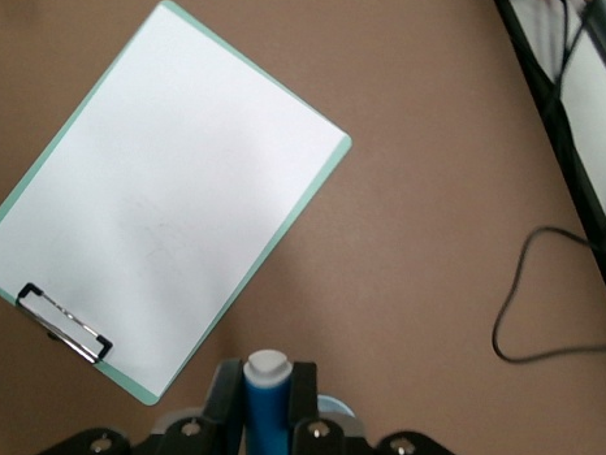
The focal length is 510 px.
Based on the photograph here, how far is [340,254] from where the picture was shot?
0.47 metres

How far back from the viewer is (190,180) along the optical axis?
462 mm

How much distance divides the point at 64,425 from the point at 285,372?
1.289 ft

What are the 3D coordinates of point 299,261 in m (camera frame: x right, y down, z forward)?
(-0.003, 0.032, 0.468)

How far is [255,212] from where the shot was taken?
1.524 ft

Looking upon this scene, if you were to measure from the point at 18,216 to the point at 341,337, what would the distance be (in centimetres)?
31.6

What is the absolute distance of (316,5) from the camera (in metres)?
0.47

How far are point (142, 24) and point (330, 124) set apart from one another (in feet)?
0.65

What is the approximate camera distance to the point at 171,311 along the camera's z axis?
0.46 m

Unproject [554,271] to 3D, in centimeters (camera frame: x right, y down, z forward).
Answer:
(23.8, 4.1, 47.6)

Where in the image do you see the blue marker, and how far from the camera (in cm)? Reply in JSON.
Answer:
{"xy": [267, 437], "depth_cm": 16.2}

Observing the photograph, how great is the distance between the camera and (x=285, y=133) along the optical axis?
0.47 m

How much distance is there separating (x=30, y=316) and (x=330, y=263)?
11.00 inches

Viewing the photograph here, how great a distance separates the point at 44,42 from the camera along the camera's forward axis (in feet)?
1.50

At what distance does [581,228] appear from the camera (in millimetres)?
476
